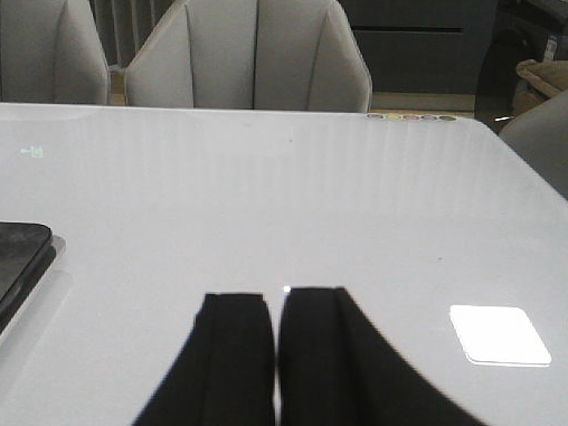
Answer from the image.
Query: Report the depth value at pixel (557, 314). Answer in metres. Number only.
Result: 0.441
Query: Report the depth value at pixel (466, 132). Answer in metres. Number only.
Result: 0.808
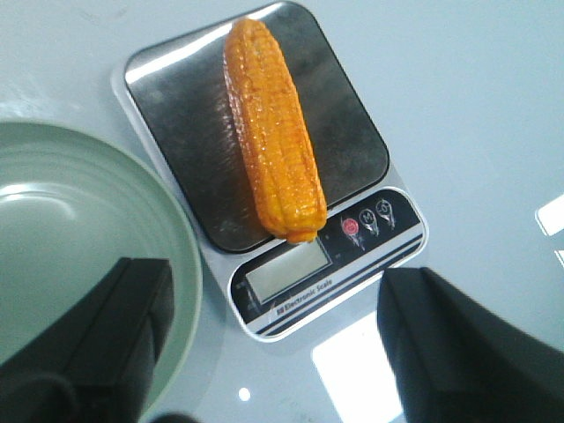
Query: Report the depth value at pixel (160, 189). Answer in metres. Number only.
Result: 0.261
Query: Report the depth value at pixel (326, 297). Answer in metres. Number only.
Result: 0.276
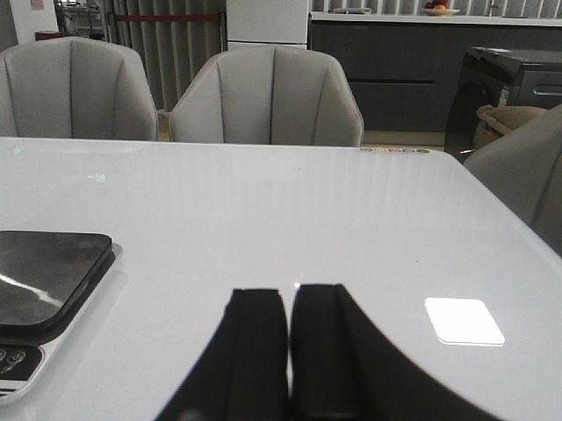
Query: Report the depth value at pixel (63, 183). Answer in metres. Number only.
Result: 0.673
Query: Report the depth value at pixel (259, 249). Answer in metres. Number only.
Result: 0.508
